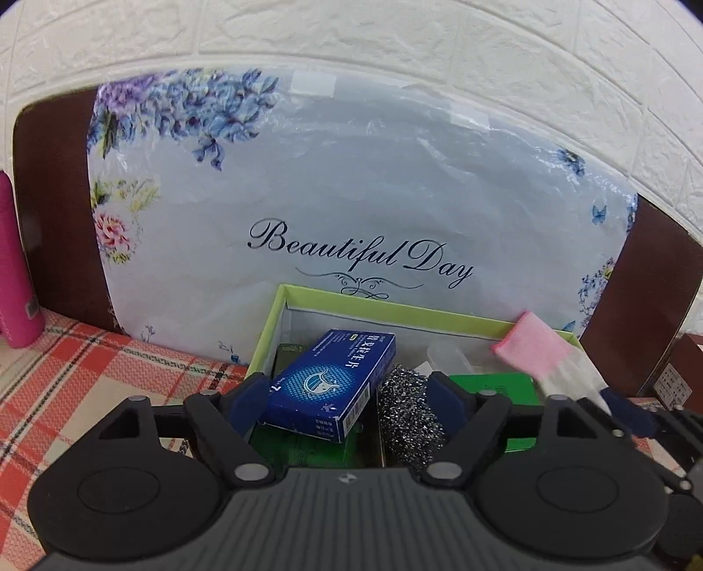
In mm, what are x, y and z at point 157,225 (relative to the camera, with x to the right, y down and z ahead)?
(-151, -57, 224)

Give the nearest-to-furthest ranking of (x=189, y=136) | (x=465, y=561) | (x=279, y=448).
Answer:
(x=465, y=561) < (x=279, y=448) < (x=189, y=136)

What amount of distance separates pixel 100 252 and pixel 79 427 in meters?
0.157

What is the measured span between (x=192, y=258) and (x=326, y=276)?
110mm

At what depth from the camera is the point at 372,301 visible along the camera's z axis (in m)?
0.252

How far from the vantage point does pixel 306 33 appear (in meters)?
0.173

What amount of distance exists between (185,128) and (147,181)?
52 mm

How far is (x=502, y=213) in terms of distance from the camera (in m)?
0.214

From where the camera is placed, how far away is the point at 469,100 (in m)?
0.192

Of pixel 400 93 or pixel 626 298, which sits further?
pixel 626 298

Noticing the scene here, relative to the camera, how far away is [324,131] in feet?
0.629

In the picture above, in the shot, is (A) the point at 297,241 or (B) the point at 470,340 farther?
(B) the point at 470,340

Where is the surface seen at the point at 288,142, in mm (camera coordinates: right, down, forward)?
(-38, -101, 195)

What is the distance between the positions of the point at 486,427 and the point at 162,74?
28.4 cm

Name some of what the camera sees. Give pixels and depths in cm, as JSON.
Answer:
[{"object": "blue box", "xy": [331, 382], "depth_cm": 18.7}, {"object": "tray", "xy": [396, 307], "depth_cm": 25.3}, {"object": "steel scourer", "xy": [409, 413], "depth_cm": 17.8}]

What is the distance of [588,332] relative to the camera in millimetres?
270

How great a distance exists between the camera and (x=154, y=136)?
0.616ft

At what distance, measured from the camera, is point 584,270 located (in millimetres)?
233
